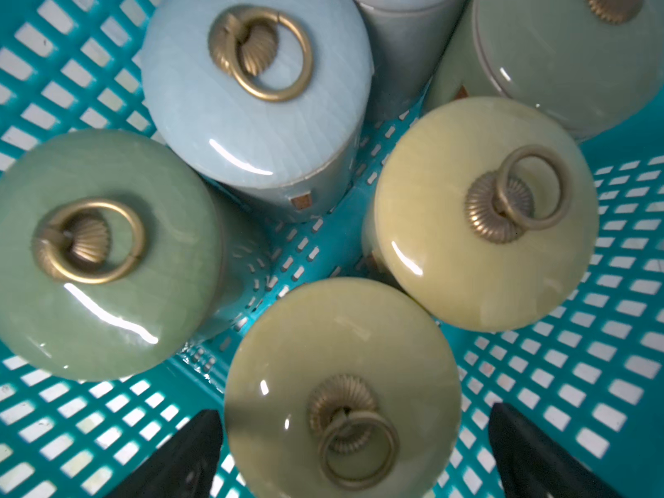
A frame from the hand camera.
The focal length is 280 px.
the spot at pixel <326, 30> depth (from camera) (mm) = 95
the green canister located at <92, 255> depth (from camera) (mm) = 86
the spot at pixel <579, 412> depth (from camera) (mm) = 107
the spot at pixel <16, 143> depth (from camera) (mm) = 115
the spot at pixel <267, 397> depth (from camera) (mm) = 79
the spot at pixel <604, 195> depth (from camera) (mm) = 158
